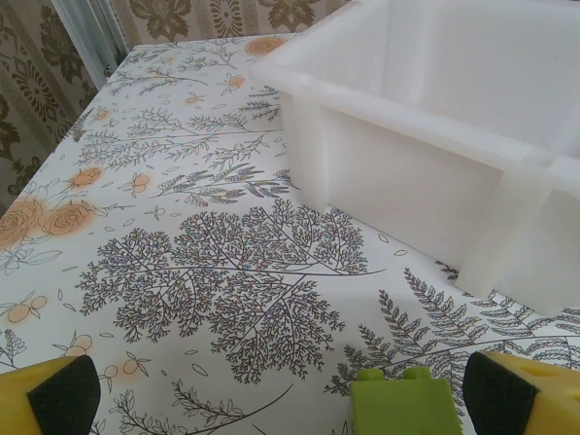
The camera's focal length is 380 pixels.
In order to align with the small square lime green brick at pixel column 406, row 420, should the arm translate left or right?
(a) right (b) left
(a)
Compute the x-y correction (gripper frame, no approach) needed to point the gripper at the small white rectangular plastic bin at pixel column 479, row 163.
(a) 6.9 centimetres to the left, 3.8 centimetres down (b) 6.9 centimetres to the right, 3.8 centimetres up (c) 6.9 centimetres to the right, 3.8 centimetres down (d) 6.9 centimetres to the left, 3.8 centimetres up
(b)
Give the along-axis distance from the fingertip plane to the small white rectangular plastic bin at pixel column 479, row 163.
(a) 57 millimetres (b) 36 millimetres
(a)
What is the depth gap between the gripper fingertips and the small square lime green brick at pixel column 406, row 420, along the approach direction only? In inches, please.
0.4 inches
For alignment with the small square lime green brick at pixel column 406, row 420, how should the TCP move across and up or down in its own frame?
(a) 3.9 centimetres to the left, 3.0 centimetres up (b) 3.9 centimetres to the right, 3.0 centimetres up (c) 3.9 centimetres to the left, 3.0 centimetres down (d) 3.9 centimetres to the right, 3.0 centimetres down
(d)
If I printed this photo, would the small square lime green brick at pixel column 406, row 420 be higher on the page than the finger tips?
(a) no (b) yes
(a)
